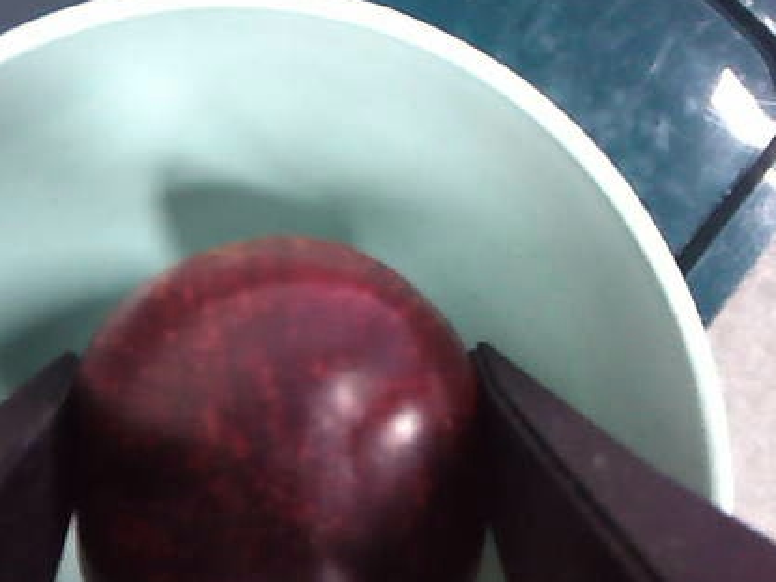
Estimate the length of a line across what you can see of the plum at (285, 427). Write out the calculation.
Actual size ≈ 4.9 cm
Edge pixels: (75, 427), (475, 427)
Apparent size = 475 - 75 = 400 px
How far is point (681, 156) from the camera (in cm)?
18.0
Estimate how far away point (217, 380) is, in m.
0.094
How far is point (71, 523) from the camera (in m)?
0.107
